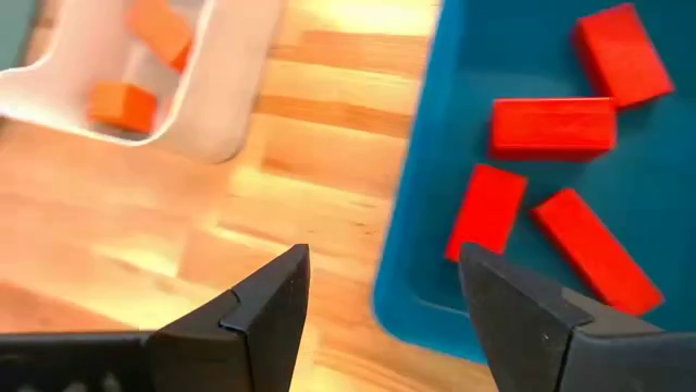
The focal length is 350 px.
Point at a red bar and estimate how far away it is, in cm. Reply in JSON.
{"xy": [607, 267], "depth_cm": 19.4}
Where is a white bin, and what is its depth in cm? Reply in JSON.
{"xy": [95, 53], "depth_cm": 27.0}
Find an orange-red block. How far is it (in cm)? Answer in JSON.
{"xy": [622, 61], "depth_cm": 20.7}
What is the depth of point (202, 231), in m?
0.269
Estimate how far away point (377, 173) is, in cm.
24.8
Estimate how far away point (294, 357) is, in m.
0.090
